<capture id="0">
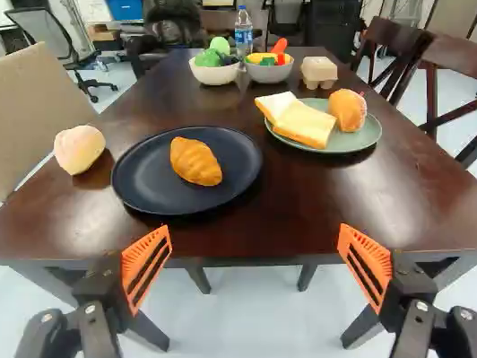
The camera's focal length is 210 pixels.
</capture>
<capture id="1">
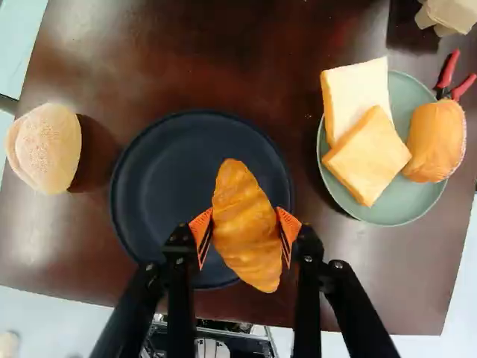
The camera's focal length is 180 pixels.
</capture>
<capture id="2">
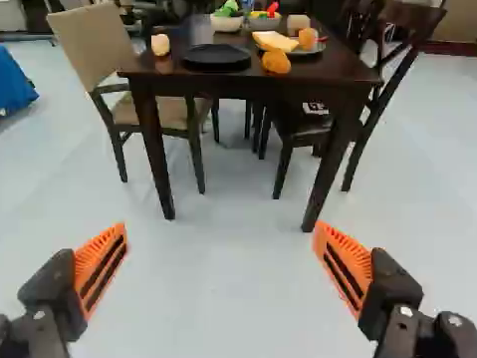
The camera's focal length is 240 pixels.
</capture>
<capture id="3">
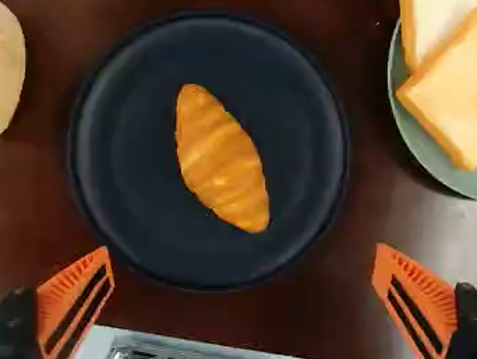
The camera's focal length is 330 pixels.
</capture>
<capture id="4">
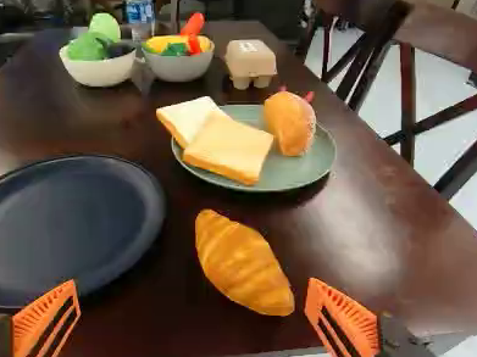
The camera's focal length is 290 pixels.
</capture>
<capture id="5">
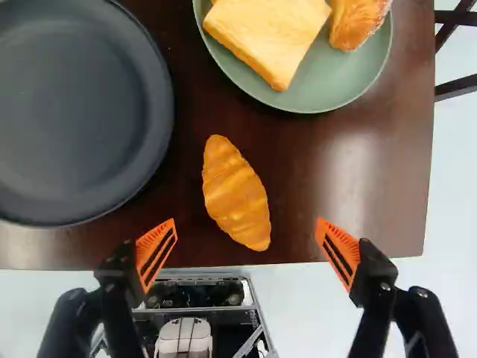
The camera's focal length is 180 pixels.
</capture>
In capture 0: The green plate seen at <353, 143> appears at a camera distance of 42.5 centimeters.
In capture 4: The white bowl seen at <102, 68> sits 57.7 centimeters from the camera.
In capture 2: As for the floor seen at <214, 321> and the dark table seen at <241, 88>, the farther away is the floor.
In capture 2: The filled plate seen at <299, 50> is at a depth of 89.5 centimeters.
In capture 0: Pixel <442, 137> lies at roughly 170.7 centimeters from the camera.
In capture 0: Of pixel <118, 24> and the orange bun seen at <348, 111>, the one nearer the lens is the orange bun seen at <348, 111>.
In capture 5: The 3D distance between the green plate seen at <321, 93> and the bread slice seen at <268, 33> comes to 9.4 centimeters.
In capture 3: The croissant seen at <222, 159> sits 27.7 centimeters from the camera.
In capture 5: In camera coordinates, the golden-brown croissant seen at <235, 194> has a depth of 18.0 centimeters.
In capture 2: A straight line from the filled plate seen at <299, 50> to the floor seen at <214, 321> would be 104.4 centimeters long.
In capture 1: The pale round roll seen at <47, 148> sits 19.6 centimeters from the camera.
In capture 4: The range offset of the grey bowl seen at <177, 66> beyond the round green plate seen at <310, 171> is 20.2 centimeters.
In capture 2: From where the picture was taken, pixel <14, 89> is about 185.6 centimeters away.
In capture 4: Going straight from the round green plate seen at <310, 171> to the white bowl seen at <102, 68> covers 44.1 centimeters.
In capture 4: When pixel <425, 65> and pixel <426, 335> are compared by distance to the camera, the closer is pixel <426, 335>.
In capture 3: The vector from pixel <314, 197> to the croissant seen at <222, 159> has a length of 10.4 centimeters.
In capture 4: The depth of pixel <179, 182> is 41.6 centimeters.
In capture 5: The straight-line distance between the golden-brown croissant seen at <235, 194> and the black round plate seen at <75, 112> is 19.6 centimeters.
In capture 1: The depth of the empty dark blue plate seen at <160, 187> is 25.6 centimeters.
